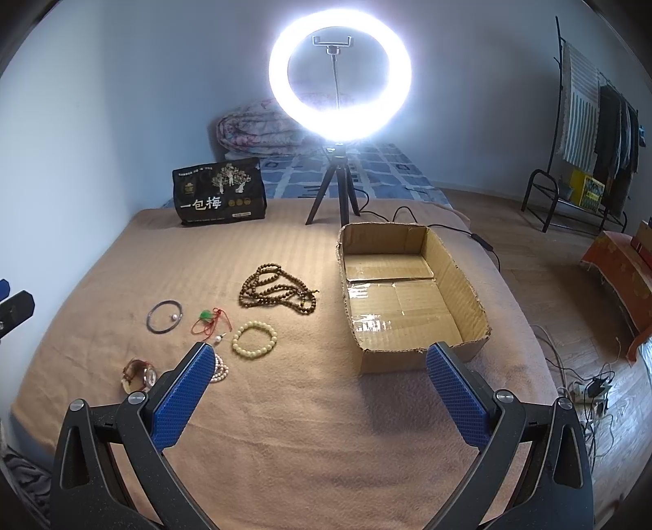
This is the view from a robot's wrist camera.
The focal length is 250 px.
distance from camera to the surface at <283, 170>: 37.8 inches
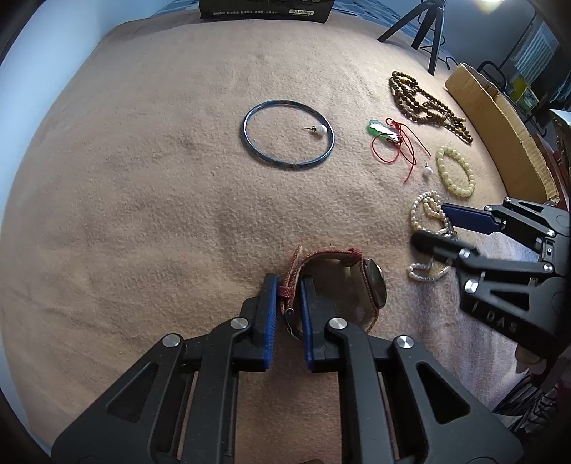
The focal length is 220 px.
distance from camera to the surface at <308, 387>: 4.0 inches
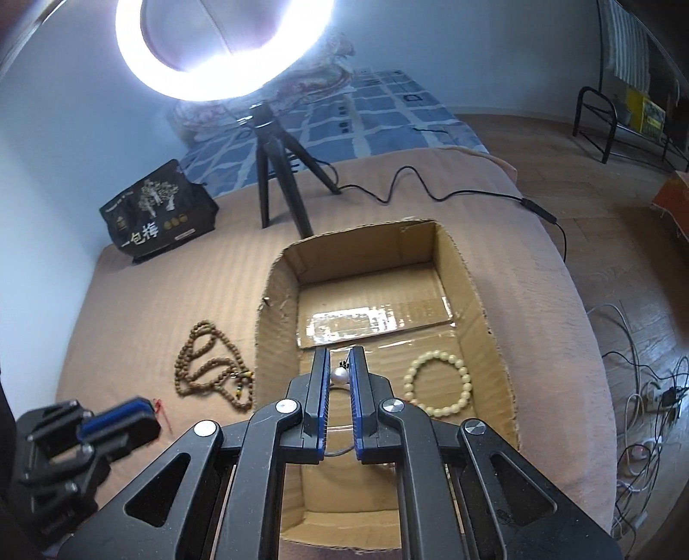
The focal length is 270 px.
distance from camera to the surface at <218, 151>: 29.3 inches
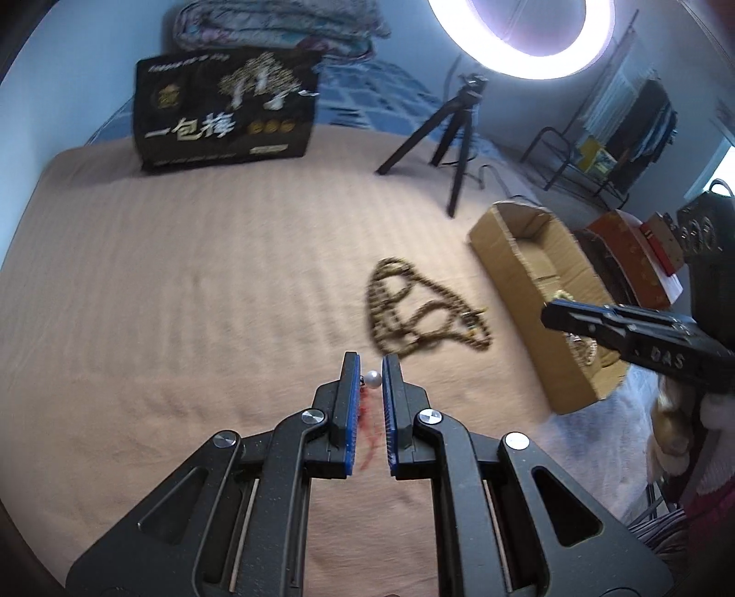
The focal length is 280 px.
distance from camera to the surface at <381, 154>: 16.5 inches
